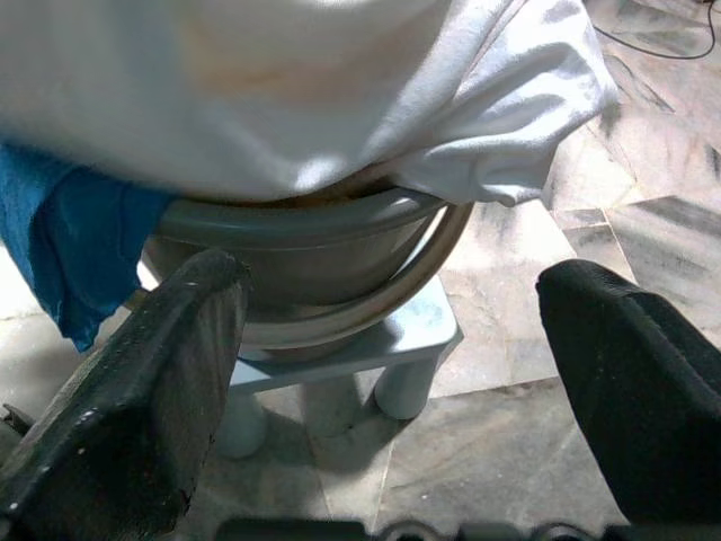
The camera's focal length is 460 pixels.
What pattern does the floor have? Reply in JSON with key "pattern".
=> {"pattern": "marbled"}
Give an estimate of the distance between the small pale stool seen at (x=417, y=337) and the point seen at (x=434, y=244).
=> 179 mm
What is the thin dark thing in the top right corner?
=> A cable or cord
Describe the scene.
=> A rounded grey container sits on a small pale stool, with a white cloth draped over its top and a blue cloth hanging at the left. The floor is laid with marbled tiles, and a thin dark cable crosses it at the top right. Two dark gripper fingers reach in from the sides.
